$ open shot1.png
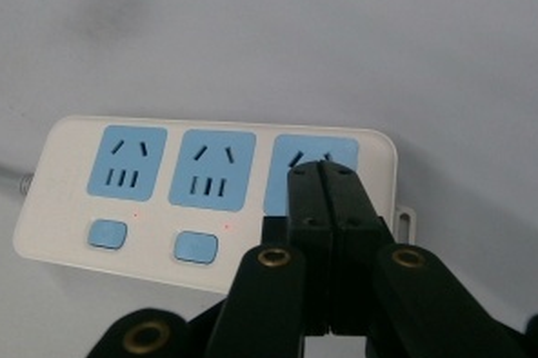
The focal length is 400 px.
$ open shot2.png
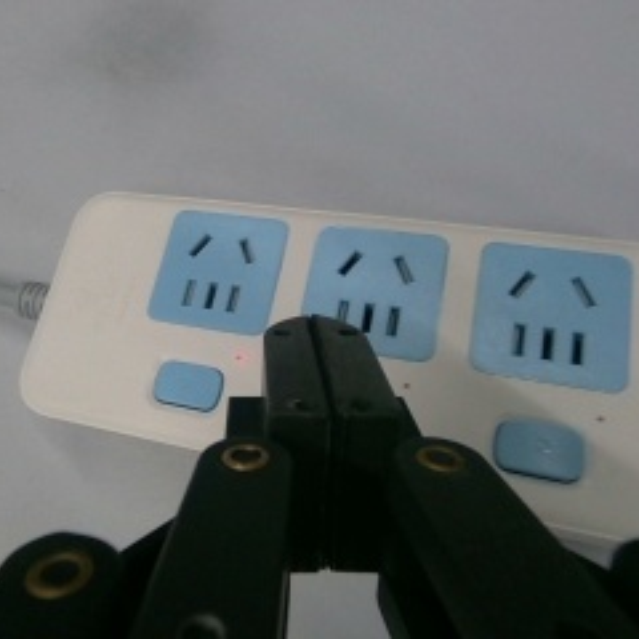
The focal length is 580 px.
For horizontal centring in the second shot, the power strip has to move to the left.
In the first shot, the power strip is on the left.
